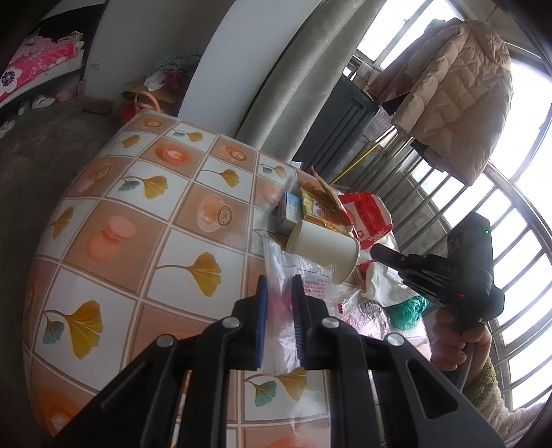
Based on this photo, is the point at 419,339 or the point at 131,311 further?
the point at 419,339

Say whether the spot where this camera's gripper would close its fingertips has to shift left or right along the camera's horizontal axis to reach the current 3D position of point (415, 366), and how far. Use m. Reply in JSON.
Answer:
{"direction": "right", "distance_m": 0.043}

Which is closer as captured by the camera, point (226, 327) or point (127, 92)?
point (226, 327)

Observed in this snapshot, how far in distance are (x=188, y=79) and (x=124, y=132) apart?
731mm

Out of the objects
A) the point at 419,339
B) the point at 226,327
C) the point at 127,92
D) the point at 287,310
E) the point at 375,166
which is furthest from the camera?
the point at 375,166

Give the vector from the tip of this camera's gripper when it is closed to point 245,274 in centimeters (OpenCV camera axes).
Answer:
(-3.3, 1.3, 10.0)

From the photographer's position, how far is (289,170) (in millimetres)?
468

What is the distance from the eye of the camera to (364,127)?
0.86 meters

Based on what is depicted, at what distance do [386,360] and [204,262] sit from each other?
19.4cm

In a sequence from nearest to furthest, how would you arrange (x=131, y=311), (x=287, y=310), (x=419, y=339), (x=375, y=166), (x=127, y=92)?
(x=287, y=310) → (x=131, y=311) → (x=419, y=339) → (x=127, y=92) → (x=375, y=166)

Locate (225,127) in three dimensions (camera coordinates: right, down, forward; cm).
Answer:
(-21.4, -43.7, 80.0)

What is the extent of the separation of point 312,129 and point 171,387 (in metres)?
0.98

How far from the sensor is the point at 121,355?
109 millimetres

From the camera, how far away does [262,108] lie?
707 mm

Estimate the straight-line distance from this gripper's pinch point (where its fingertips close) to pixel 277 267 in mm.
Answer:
27

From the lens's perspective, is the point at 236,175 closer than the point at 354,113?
Yes

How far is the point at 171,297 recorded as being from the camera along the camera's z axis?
167 mm

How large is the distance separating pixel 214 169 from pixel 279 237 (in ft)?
0.51

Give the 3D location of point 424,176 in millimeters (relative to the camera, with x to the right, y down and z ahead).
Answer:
(970, -356, 1106)

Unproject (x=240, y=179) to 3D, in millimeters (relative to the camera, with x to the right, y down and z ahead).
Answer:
(-61, -88, 349)

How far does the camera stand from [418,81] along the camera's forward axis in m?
0.56

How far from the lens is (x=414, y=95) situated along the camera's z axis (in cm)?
58.8

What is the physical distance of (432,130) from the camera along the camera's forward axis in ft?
2.14

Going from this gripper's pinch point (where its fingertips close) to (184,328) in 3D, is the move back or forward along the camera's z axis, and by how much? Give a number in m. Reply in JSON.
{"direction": "forward", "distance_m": 0.024}

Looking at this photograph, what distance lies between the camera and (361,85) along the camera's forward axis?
1.08 metres

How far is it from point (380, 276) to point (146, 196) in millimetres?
361

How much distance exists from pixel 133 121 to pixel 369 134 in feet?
4.36
